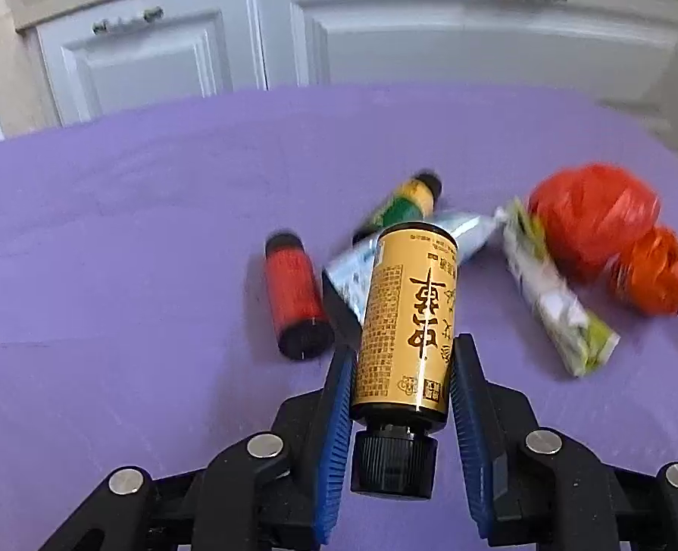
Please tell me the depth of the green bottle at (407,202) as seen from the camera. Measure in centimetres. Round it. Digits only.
24
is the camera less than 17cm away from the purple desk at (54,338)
no
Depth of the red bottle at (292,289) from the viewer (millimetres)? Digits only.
201
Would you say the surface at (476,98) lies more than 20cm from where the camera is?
yes
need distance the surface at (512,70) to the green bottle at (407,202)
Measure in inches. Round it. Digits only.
21
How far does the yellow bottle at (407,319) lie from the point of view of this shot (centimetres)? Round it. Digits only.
11
